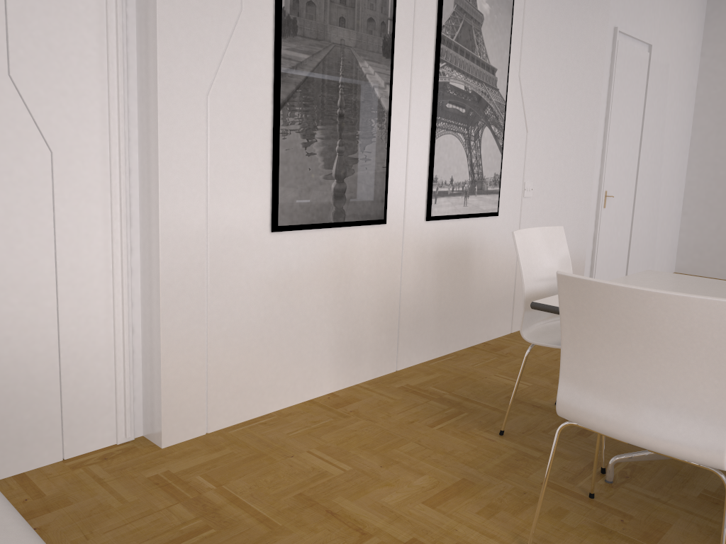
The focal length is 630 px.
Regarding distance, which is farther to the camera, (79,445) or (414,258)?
(414,258)

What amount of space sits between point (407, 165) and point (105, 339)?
1819 mm

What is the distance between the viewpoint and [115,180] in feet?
8.09

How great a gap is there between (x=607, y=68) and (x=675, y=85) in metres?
1.77

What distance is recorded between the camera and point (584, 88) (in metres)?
4.93

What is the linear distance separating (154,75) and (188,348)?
1107 millimetres

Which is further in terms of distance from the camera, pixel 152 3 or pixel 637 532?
pixel 152 3

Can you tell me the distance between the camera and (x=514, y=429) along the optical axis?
2.94 meters

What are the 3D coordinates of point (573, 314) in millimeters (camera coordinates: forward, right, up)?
(1830, 612, -163)

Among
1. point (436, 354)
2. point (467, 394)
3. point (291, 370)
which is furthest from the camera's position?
point (436, 354)

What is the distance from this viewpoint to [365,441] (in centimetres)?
276

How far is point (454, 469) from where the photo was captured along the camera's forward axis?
8.32 ft

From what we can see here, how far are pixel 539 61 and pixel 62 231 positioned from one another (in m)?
3.35

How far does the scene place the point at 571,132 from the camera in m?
4.87

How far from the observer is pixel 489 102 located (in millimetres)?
3969

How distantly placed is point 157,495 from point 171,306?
0.72 metres

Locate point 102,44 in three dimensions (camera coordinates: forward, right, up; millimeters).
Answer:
(2377, -985, 809)

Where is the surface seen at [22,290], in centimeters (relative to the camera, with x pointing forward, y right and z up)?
(229, -124, -11)

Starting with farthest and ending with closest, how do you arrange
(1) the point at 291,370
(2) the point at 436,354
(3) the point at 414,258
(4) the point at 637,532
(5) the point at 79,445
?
1. (2) the point at 436,354
2. (3) the point at 414,258
3. (1) the point at 291,370
4. (5) the point at 79,445
5. (4) the point at 637,532

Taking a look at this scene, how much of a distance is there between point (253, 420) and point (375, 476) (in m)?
0.74

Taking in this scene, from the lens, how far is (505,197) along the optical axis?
430 cm

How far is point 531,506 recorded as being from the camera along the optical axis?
2.29 metres

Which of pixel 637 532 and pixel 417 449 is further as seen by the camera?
pixel 417 449
